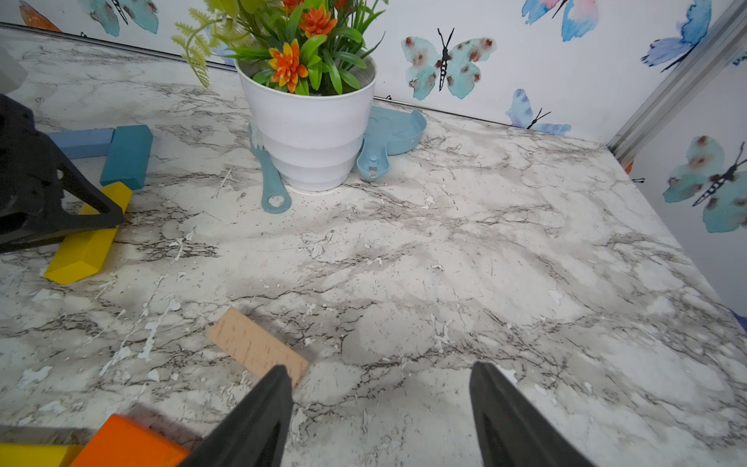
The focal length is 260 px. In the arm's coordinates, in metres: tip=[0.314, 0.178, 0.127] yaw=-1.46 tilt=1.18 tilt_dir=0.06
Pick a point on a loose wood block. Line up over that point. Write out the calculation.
Loose wood block: at (257, 345)
Spot straight below the gripper: (353, 425)
Gap right in the image ≈ -0.074 m
Gap up in the image ≈ 0.041 m
Image right, in the arm's axes = (cos(yaw), sin(yaw)) = (cos(-1.46), sin(-1.46)) = (0.111, -0.994)
Image up, in the arm's axes = (-sin(yaw), cos(yaw)) = (0.994, 0.111)
Move = gap right * image right + gap up * image up = -0.074 * (0.111, -0.994) + 0.041 * (0.994, 0.111) = (0.033, 0.078) m
Goal = tip + move = (0.314, 0.178) + (0.033, 0.078) = (0.347, 0.256) m
Distance to move = sqrt(0.033^2 + 0.078^2) = 0.085 m
Lined up already (within 0.02 m)? 0.085 >= 0.02, so no
